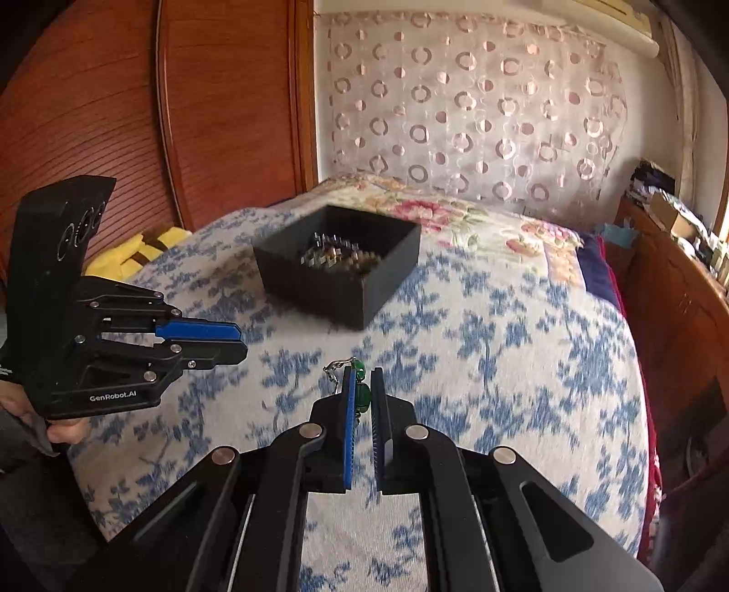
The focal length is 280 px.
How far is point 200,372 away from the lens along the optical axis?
213 mm

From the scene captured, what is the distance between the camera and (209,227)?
449 millimetres

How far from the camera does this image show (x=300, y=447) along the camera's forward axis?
0.071m

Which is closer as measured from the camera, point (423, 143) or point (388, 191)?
point (388, 191)

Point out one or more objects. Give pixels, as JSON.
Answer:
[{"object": "thin chain necklace", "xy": [361, 394]}]

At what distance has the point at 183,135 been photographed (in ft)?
2.243

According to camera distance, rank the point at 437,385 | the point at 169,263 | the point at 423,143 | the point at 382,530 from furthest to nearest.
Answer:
the point at 423,143
the point at 169,263
the point at 437,385
the point at 382,530

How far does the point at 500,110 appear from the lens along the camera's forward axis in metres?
1.391

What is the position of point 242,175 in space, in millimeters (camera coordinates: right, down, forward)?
(-512, -558, 1018)

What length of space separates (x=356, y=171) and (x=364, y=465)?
7.762 ft

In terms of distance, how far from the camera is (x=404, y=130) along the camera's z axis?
1796mm

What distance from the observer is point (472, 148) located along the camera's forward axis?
1.664 meters

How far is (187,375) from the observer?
21.0 cm

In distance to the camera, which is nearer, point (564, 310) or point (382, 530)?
point (382, 530)

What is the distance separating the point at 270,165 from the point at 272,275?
113.1 centimetres

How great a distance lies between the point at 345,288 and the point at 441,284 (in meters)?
0.126

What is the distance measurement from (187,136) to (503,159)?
189.7 centimetres

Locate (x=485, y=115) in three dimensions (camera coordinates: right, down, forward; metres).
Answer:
(0.844, -1.319, 1.467)
